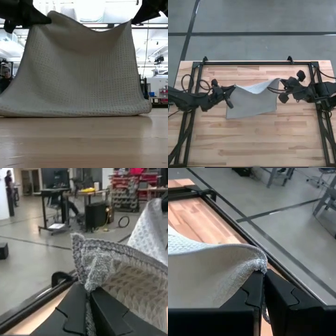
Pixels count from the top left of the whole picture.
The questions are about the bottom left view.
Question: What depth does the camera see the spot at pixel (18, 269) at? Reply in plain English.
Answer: About 2.84 m from the camera.

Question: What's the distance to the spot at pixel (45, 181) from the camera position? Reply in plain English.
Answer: 4.19 m from the camera.

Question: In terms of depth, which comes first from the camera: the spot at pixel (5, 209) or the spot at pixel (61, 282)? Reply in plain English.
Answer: The spot at pixel (61, 282) is in front.

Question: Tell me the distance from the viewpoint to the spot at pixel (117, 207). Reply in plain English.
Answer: Its depth is about 5.93 m.

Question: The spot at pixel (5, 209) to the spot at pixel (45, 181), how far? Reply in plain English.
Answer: Best guess: 2.05 m.

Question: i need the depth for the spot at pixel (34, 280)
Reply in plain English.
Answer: It's about 2.55 m away.

